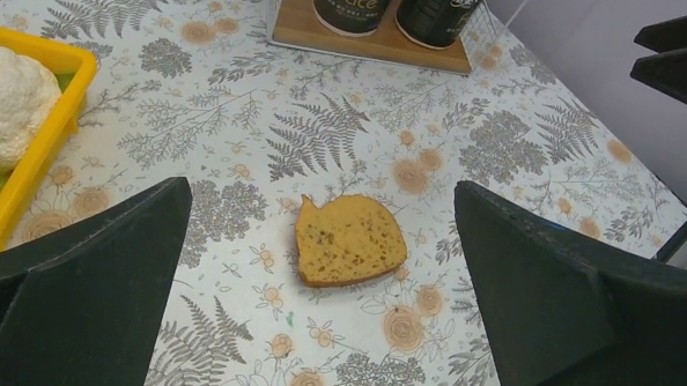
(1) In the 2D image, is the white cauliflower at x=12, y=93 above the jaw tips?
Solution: yes
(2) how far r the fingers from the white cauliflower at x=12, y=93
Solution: 32.5 centimetres
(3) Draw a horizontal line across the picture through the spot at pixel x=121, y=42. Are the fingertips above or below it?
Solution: below
